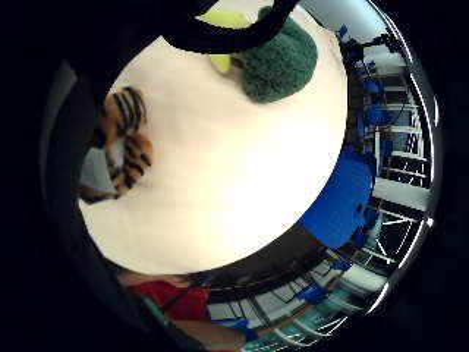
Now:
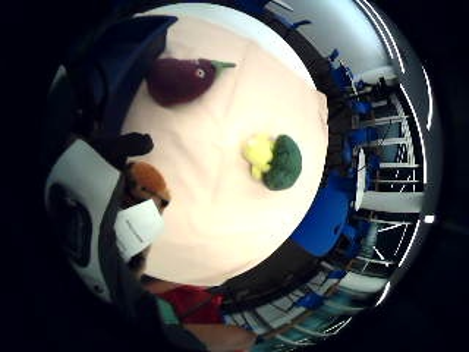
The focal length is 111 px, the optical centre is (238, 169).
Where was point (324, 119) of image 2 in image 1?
[336, 58]
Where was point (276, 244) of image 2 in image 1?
[278, 226]
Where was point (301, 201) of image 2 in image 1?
[321, 152]
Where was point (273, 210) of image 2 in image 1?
[272, 151]
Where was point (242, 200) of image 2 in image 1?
[195, 112]
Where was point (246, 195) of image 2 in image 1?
[206, 104]
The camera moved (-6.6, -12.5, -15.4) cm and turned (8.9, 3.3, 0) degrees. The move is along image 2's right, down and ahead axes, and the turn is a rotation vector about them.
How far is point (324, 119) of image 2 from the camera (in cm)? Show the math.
Match in image 1: (336, 58)
Lens distortion: too large to triangulate
Estimated depth ≈ 39.2 cm
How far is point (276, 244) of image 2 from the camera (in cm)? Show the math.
Match in image 1: (278, 226)
Lens distortion: too large to triangulate
Estimated depth ≈ 32.5 cm
